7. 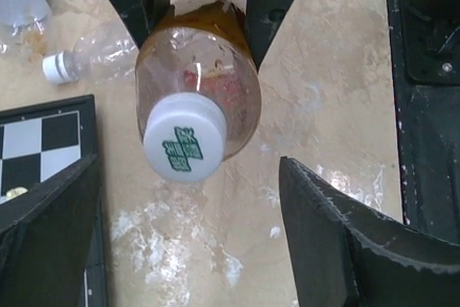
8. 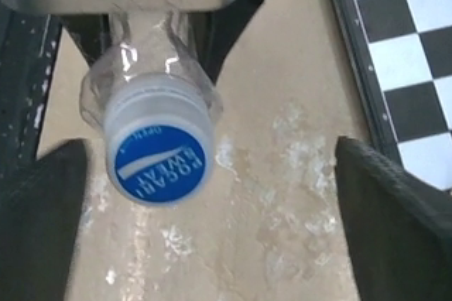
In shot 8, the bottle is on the left.
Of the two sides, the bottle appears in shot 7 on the left.
